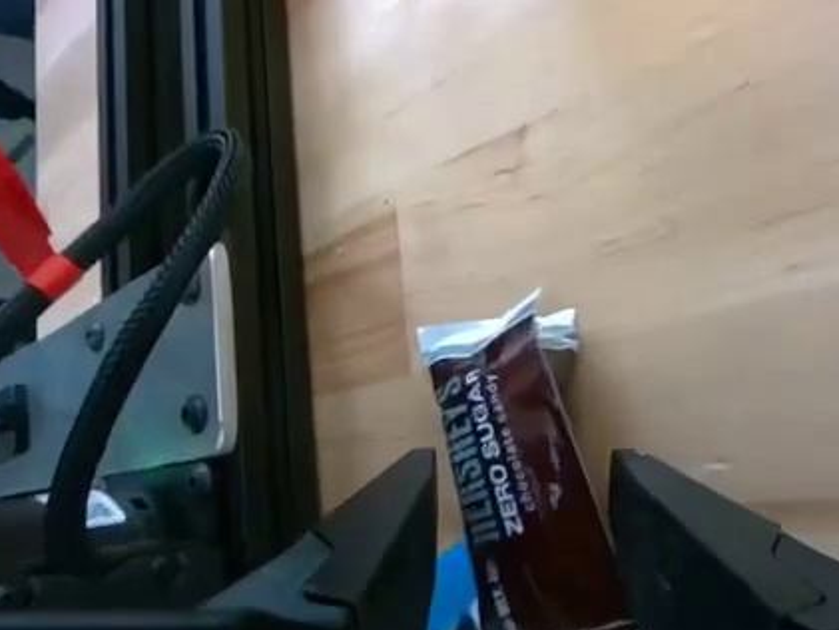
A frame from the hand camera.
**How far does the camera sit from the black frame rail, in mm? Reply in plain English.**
I'd estimate 153 millimeters.

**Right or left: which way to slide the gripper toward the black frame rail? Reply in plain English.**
I'd say left.

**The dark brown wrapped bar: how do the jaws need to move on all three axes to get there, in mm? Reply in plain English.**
The move is 3 millimeters left, 0 millimeters down and 0 millimeters back.

